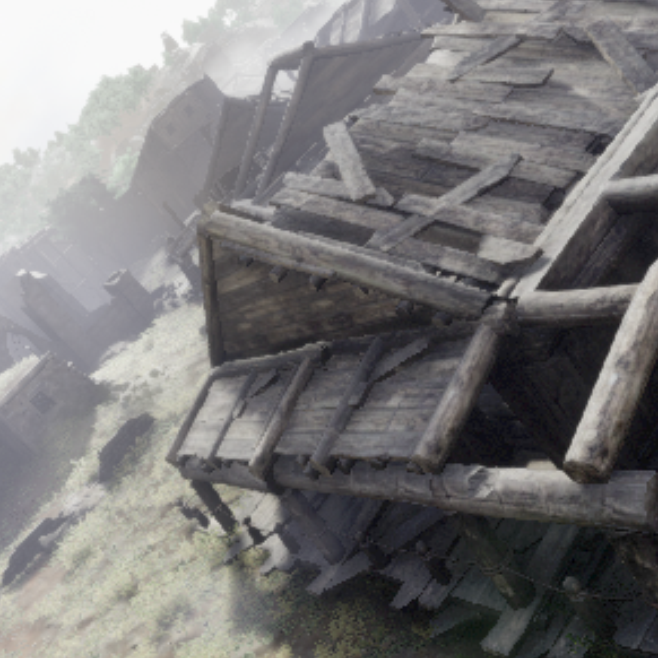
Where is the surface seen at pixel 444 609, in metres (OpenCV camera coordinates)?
(1.78, 4.37, 11.23)

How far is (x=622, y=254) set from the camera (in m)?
11.3

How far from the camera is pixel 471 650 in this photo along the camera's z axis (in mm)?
10800

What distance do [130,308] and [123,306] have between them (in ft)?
1.42

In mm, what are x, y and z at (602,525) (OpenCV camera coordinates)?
(2757, 2091, 7978)

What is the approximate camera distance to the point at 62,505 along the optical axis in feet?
78.6

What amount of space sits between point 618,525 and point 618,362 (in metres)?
1.69

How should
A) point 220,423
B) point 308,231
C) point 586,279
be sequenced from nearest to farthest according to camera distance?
point 586,279 → point 308,231 → point 220,423

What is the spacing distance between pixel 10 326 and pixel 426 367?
31211mm

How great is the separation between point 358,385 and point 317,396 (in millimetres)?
1147

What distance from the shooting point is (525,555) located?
36.4 ft

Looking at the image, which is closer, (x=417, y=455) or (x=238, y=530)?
(x=417, y=455)

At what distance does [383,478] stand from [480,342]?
2.26 metres

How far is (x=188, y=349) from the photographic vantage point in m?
29.0

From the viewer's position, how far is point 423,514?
42.7 ft

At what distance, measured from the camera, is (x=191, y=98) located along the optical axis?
7322 cm

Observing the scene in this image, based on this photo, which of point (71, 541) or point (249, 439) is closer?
point (249, 439)

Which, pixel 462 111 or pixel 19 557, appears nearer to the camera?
pixel 462 111

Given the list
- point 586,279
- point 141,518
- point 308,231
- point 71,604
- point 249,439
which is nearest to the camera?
point 586,279

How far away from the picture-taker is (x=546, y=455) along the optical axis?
40.4 feet

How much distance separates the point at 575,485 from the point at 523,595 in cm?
286

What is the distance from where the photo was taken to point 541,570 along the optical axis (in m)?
10.5

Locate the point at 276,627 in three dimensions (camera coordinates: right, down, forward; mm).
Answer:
(-961, 5788, 13409)
